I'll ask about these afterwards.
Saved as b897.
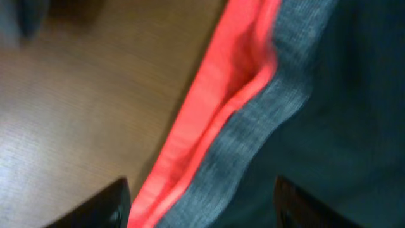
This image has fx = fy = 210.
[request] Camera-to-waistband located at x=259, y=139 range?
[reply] 0.165 m
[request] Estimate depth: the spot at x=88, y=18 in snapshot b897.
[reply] 0.143 m
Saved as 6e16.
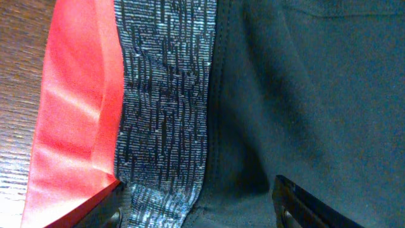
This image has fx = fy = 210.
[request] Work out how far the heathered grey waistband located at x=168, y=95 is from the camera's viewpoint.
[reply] 0.096 m
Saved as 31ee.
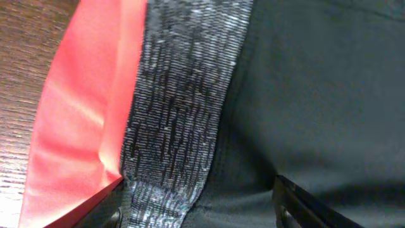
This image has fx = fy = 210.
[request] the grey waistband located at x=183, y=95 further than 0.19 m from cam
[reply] no
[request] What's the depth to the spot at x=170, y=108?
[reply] 0.094 m
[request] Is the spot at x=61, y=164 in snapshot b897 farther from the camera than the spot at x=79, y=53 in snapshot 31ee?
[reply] yes
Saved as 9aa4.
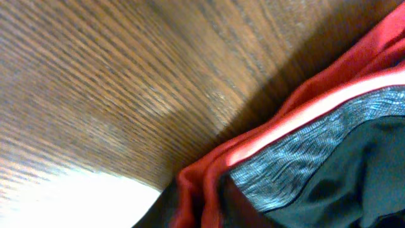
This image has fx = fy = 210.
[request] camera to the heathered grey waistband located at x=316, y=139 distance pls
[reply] 0.106 m
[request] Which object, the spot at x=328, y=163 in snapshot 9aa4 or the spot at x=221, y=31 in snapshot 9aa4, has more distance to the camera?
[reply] the spot at x=328, y=163 in snapshot 9aa4
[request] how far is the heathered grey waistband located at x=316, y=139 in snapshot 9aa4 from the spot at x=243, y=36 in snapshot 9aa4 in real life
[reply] 0.067 m
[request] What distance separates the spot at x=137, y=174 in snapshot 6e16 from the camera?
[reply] 0.094 m
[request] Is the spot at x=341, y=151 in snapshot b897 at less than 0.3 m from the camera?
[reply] yes
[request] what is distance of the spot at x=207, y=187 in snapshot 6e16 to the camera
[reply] 0.103 m
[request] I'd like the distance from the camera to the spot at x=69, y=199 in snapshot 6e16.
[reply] 0.097 m
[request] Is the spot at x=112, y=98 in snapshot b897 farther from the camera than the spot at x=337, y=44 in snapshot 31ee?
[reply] yes
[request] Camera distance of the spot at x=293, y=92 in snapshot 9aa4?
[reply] 0.097 m
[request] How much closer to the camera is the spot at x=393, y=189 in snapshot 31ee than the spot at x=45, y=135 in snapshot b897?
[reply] 0.028 m
